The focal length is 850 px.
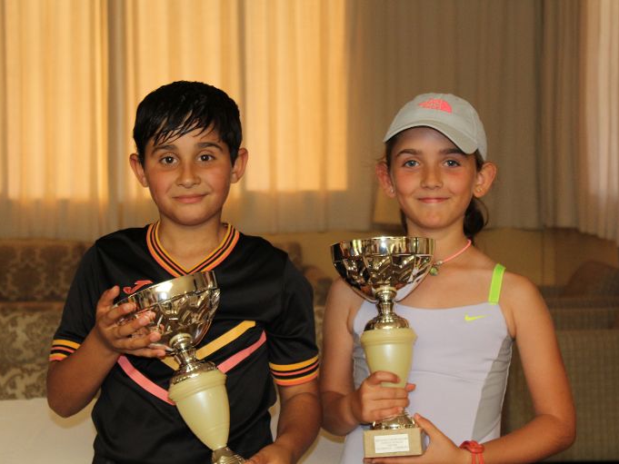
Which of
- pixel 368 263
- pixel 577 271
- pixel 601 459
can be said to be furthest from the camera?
pixel 577 271

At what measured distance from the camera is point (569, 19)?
5.60 metres

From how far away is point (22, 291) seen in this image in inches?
240

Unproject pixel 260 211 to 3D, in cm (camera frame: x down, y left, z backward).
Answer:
(-16, 37, -631)

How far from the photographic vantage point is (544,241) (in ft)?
21.5

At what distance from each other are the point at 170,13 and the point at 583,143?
311cm

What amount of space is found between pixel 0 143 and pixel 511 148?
3807mm

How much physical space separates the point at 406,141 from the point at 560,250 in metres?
5.06

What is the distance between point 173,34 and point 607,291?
369 centimetres

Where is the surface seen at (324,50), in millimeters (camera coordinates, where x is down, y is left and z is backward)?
(-1358, -115, -6318)

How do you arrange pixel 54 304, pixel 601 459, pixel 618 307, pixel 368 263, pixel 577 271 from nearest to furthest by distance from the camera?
pixel 368 263 → pixel 601 459 → pixel 618 307 → pixel 577 271 → pixel 54 304

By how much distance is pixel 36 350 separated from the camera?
279 cm

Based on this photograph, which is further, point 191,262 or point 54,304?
point 54,304

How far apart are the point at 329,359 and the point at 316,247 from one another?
489cm

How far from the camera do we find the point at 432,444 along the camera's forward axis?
1.34 m

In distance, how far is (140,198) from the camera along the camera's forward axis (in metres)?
6.33

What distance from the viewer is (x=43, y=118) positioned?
20.6ft

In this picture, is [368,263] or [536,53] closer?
[368,263]

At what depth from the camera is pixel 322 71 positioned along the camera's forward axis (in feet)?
20.8

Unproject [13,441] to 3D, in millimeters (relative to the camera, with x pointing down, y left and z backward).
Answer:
(431, 609, -1731)

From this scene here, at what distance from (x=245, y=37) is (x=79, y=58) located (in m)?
1.25

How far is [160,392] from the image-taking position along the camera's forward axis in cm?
141

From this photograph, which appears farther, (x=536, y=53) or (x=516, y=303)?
(x=536, y=53)
